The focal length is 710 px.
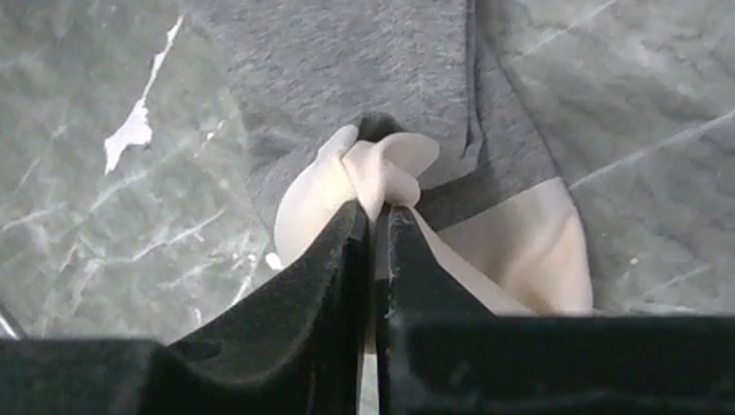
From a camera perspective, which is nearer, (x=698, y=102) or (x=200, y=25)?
(x=698, y=102)

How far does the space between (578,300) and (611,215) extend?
0.082 ft

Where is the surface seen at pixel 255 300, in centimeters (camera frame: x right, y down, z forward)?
(-1.5, 1.2, 9.7)

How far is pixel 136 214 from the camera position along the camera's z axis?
0.292 m

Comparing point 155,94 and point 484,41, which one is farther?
point 155,94

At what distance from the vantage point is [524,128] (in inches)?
7.81

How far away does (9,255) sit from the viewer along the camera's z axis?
0.343 metres

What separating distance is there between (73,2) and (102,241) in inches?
3.92

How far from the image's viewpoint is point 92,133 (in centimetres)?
29.7

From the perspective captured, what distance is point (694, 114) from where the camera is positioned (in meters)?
0.177

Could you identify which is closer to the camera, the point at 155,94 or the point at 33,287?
the point at 155,94

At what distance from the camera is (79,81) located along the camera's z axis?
0.295 m

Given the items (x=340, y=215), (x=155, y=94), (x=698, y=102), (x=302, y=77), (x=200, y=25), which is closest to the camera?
(x=340, y=215)

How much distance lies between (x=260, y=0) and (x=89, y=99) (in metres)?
0.104

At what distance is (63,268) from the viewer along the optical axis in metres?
0.323

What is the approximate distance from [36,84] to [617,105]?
0.803ft

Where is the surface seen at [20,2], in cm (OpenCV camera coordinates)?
(-15.0, -8.9, 30.6)

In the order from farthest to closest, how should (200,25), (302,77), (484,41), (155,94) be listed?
(155,94)
(200,25)
(302,77)
(484,41)

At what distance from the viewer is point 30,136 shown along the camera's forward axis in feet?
1.047

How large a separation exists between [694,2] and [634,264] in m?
0.071

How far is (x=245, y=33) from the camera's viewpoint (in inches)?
9.26

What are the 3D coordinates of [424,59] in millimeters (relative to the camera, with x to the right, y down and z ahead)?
(17, -44, 206)

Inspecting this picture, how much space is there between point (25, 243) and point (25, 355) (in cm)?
33.0
